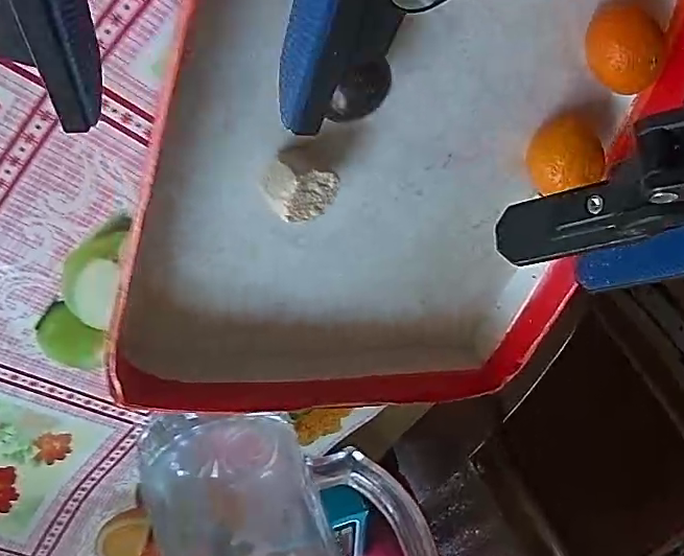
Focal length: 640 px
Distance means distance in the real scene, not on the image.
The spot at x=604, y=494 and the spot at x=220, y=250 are 1042 mm apart.
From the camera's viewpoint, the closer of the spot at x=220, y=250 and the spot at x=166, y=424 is the spot at x=220, y=250.
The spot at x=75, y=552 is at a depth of 313 mm.
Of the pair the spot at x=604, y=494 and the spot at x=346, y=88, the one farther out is the spot at x=604, y=494.
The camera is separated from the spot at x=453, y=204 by 269 mm.
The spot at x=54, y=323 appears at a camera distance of 230 mm.
